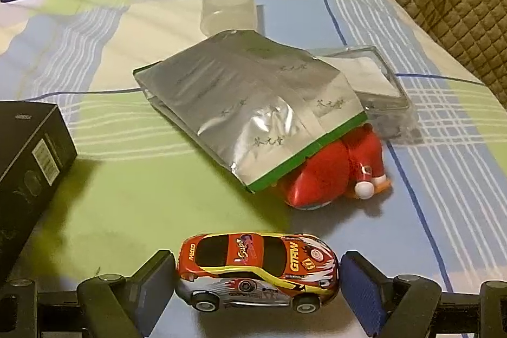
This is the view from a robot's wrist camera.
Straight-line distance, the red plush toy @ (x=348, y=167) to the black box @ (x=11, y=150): eighteen centimetres.
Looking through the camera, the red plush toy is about twenty centimetres away.
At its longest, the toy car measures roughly five centimetres.
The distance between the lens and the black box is twenty centimetres.
